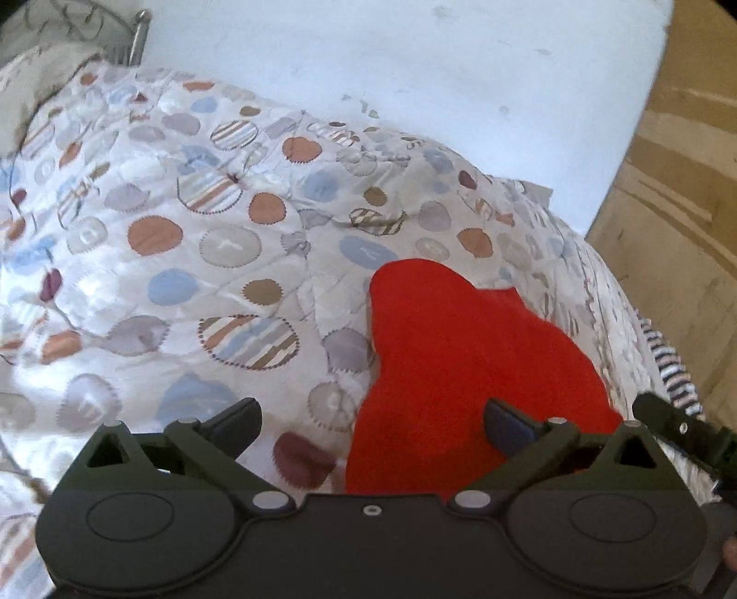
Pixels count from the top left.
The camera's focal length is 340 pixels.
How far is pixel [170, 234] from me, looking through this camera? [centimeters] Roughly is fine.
Looks like 32 centimeters.
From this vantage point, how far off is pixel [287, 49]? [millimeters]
It's 1037 millimeters away.
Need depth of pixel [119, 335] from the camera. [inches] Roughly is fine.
Somewhere near 9 inches.
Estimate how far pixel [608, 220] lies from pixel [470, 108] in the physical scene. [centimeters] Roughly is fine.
That's roughly 76 centimeters.
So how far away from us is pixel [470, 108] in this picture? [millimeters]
Depth: 1138 millimeters.
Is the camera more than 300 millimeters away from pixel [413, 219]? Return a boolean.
True
